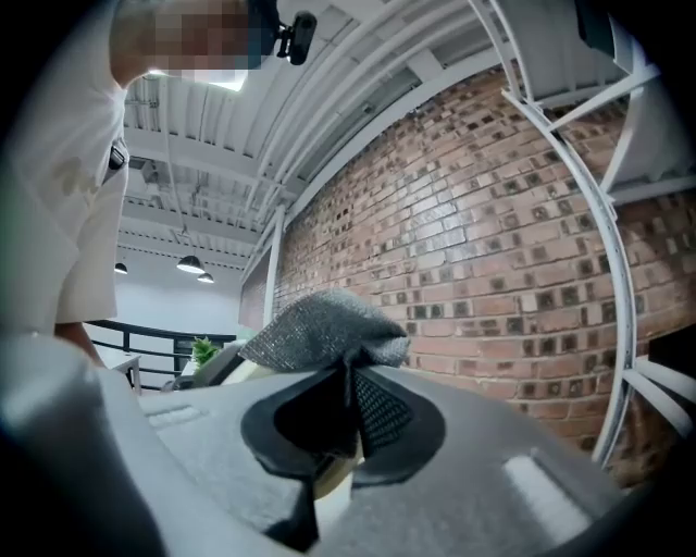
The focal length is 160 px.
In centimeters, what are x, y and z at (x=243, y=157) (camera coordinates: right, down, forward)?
(-125.4, -143.9, 145.7)

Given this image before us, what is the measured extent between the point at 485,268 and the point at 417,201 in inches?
15.28

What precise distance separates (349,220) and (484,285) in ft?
2.60

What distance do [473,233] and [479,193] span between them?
152mm

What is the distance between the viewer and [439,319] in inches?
19.47

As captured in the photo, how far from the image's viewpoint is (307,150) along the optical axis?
3.954 ft

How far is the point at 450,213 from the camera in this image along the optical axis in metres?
0.51

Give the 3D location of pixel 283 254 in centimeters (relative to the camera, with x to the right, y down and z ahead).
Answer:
(-82.8, -32.0, 194.0)

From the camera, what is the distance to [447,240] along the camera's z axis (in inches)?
20.18

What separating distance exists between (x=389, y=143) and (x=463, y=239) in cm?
78.1

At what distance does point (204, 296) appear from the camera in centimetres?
356.4

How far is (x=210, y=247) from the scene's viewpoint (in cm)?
359.9

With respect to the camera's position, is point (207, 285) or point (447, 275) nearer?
point (447, 275)

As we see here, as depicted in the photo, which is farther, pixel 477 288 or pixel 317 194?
pixel 317 194

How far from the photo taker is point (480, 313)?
0.40m

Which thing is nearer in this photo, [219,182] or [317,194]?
[317,194]

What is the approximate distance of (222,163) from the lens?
129.5 cm
